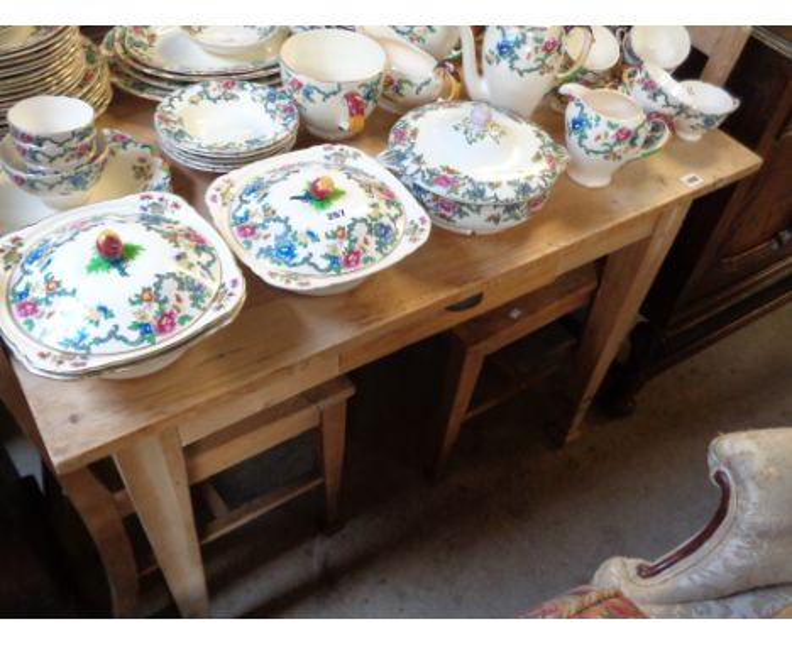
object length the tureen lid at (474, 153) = 0.21 m
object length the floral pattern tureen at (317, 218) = 0.24 m
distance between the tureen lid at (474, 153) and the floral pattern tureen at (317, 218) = 0.22 m
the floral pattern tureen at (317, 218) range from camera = 1.28 m
